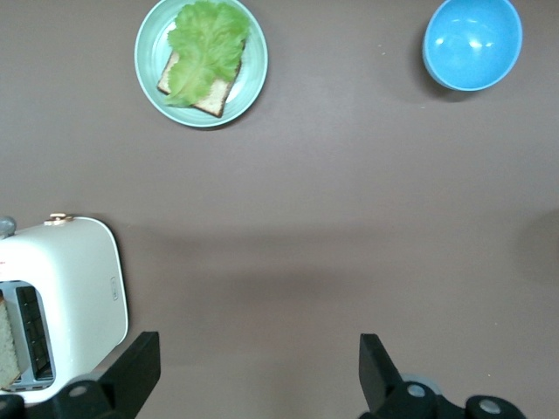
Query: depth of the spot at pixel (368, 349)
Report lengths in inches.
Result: 5.3 in
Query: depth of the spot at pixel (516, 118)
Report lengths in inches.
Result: 21.0 in
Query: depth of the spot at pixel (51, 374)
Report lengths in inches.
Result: 17.6 in
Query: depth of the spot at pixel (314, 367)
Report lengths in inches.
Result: 23.7 in
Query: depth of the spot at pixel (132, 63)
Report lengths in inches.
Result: 20.9 in
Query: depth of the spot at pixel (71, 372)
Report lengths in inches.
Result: 17.1 in
